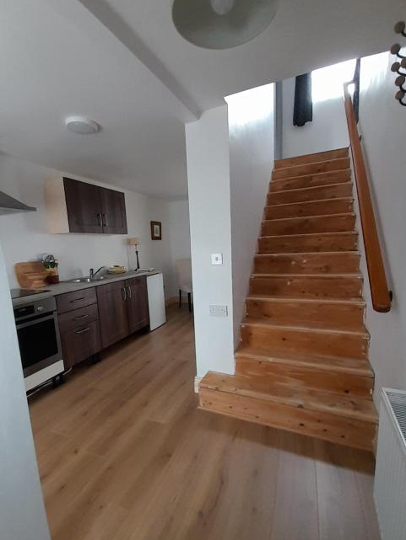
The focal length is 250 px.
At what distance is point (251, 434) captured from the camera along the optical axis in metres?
1.71

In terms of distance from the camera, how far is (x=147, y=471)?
4.64 ft

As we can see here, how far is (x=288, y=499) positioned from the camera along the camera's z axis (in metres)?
1.26

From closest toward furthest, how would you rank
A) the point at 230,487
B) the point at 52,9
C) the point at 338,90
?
the point at 52,9, the point at 230,487, the point at 338,90

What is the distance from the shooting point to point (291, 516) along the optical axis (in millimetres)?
1186

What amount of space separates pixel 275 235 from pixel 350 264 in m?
0.84

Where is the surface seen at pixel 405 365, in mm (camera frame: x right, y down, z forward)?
(909, 436, 1167)

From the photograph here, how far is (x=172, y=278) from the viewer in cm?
564

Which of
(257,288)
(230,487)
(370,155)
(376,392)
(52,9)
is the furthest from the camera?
(257,288)

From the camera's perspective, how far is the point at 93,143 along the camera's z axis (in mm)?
2389

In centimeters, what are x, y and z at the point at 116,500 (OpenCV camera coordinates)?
(-46, 123, 125)

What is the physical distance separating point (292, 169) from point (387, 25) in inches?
95.9

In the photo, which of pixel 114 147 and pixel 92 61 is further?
pixel 114 147

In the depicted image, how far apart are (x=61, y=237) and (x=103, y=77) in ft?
7.20

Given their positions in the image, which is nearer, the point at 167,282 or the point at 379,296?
the point at 379,296

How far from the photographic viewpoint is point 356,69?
275cm

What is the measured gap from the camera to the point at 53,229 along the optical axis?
9.66ft

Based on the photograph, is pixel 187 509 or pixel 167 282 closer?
pixel 187 509

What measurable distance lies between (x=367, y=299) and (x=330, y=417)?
960 mm

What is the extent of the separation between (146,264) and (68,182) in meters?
2.17

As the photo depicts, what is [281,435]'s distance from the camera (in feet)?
5.54

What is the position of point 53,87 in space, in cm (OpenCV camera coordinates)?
(-92, -112, 153)

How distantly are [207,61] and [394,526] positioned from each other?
6.93ft
